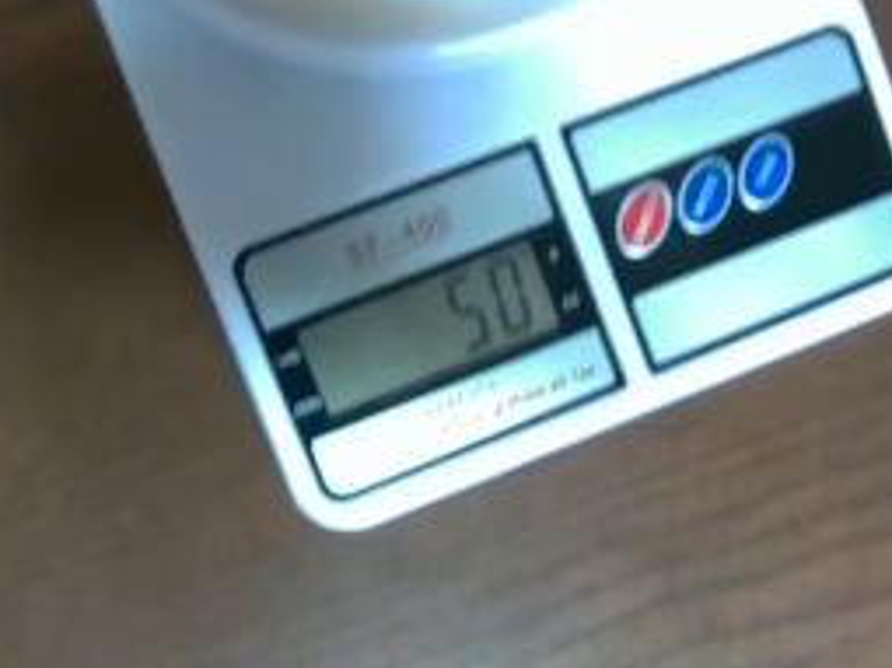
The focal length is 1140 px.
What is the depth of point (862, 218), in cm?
24.7
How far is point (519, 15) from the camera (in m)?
0.197
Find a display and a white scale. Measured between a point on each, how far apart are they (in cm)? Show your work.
Display: at (466, 313), depth ~ 23.8 cm
White scale: at (554, 222), depth ~ 24.0 cm
Gap in the image plane ~ 2.7 cm
Depth gap = 24.0 - 23.8 = 0.2 cm
Total distance = sqrt(gap in the image plane**2 + depth gap**2) = sqrt(2.7**2 + 0.2**2) = 2.7 cm
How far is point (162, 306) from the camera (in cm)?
25.2
